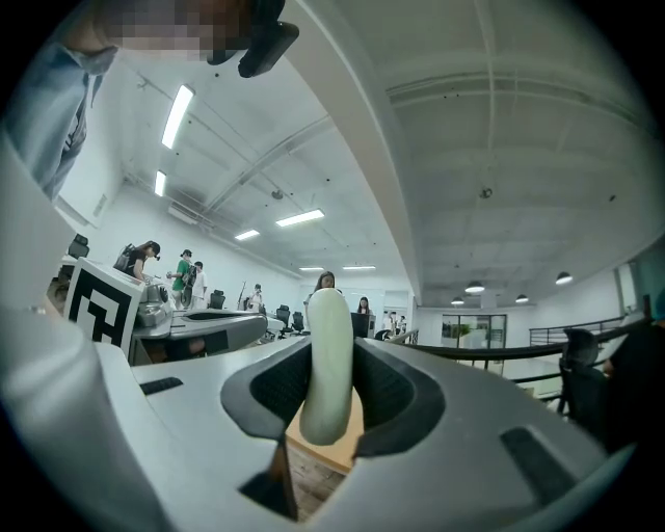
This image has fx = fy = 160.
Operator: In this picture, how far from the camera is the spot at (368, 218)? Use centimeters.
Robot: 376.6 centimeters
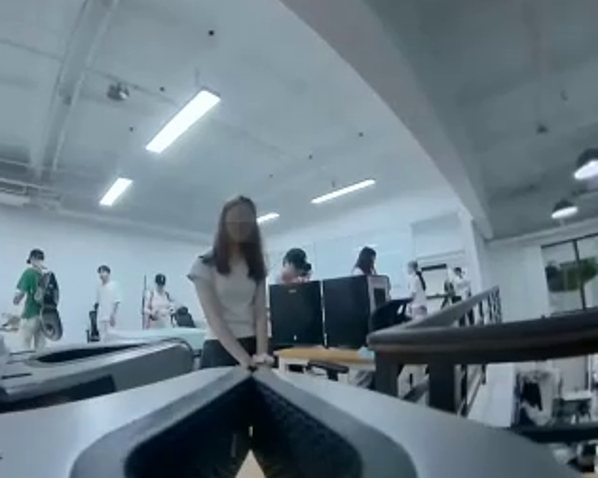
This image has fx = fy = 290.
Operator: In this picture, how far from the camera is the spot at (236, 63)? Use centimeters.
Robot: 270.2 centimeters
